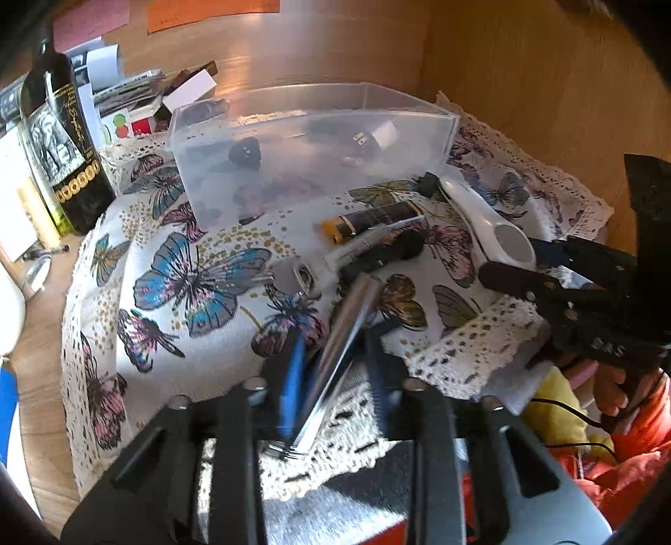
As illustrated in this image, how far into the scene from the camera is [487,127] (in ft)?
1.14

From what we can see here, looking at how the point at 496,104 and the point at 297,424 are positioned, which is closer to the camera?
the point at 297,424

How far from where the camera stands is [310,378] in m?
0.10

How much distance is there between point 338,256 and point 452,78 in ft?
1.57

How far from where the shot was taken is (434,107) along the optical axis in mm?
216

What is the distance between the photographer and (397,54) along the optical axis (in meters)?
0.37

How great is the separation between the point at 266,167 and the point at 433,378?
164mm

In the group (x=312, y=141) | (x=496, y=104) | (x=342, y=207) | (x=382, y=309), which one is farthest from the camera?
(x=496, y=104)

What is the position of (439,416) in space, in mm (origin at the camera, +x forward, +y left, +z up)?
(62, -30, -42)

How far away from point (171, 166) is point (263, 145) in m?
0.17

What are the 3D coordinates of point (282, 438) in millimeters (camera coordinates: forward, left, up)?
(66, 16, -52)

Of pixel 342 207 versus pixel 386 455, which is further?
pixel 342 207

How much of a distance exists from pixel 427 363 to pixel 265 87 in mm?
444

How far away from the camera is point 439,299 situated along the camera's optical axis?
0.481 ft

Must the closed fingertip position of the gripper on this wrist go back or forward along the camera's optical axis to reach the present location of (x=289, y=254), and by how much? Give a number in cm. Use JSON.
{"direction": "forward", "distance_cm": 3.3}

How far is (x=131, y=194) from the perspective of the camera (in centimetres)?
19.5

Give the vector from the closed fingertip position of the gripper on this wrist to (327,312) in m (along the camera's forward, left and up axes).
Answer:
(0.008, 0.004, 0.013)

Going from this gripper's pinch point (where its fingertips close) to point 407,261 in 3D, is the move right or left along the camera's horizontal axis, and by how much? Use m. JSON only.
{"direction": "right", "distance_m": 0.048}

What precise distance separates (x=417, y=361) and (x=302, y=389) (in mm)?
59

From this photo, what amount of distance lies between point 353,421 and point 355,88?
36.1 cm

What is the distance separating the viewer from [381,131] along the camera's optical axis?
18.2 cm

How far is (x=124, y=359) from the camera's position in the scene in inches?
3.74

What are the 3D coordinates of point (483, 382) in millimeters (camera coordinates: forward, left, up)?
(110, -78, -58)

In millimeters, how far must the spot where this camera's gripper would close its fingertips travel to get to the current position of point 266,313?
39

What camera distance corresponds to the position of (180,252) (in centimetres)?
15.6

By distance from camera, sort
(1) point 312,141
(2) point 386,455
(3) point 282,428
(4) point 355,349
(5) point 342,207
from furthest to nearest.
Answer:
(5) point 342,207 → (1) point 312,141 → (4) point 355,349 → (2) point 386,455 → (3) point 282,428
